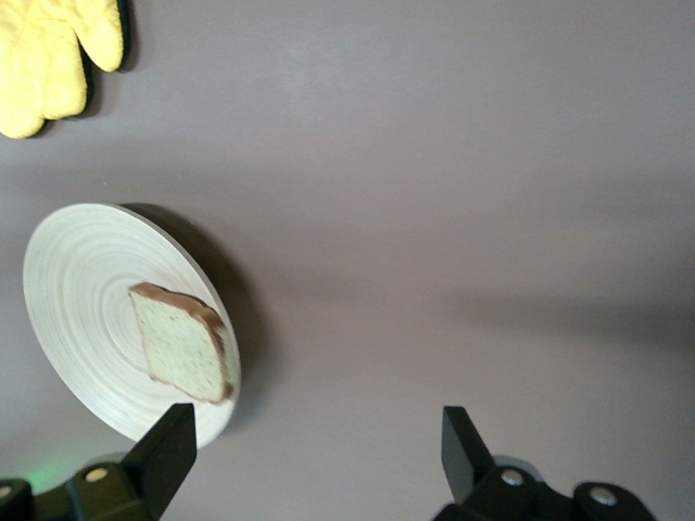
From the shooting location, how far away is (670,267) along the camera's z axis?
0.295m

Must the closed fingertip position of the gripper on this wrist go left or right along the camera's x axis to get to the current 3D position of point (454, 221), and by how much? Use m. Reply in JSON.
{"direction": "right", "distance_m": 0.094}

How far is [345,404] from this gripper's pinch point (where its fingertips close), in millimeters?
285

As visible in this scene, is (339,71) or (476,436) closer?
(476,436)

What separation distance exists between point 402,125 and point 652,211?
18.8cm

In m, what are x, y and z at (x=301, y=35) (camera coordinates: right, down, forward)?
(-0.039, -0.183, 0.336)

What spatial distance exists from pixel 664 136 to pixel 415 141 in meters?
0.165

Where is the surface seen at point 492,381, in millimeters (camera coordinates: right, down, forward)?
(125, 105, 370)

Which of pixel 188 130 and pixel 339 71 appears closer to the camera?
pixel 339 71

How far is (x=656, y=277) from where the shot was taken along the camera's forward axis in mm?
299

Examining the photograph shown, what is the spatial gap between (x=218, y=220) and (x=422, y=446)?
0.304m

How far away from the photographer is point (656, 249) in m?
0.294

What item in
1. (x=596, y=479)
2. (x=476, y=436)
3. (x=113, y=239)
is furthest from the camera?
(x=113, y=239)

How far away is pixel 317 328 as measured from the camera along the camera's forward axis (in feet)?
1.372

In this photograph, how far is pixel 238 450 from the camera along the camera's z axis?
51.8 centimetres

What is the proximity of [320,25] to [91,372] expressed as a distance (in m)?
0.490

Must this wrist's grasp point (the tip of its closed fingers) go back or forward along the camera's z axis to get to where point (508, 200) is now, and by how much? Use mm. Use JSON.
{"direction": "forward", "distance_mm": 155}

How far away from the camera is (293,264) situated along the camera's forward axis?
0.405m

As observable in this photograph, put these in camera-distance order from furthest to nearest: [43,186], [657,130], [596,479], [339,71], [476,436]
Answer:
[43,186], [596,479], [339,71], [657,130], [476,436]

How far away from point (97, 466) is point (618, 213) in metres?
0.329

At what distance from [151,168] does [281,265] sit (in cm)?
17.1

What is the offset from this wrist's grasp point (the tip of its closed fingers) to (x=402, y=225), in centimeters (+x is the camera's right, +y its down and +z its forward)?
(5.4, -9.1, 19.1)

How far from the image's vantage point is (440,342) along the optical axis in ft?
1.232

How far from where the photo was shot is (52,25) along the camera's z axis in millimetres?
398

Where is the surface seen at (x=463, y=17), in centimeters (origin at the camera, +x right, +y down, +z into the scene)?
(7.9, -17.2, 29.2)

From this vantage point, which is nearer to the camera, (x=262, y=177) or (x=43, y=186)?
(x=262, y=177)

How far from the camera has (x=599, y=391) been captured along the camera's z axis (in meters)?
0.339
